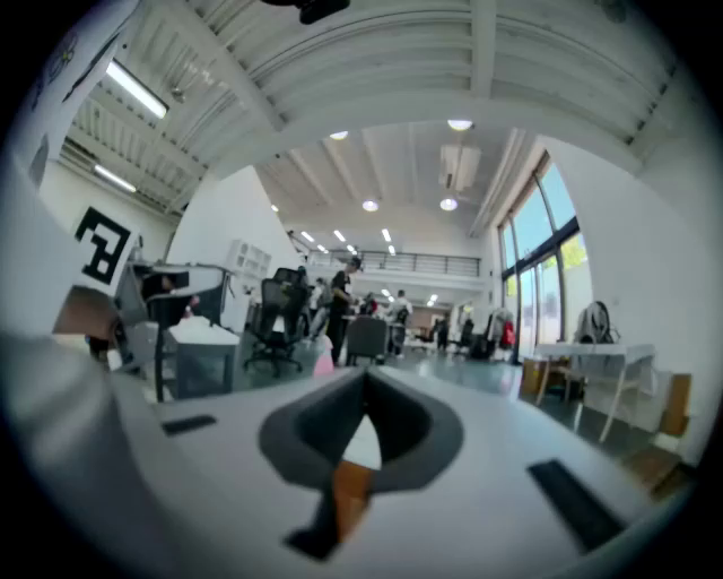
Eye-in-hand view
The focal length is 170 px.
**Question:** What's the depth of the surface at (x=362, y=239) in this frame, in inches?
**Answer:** 293.7

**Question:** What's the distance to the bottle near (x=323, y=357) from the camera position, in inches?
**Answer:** 27.1

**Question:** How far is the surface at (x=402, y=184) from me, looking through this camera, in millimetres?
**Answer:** 6125

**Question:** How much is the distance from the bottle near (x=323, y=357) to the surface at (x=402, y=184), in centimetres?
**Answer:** 709.1

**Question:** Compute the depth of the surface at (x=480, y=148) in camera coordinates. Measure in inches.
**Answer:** 132.0

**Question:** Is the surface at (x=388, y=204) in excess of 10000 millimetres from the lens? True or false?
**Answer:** False

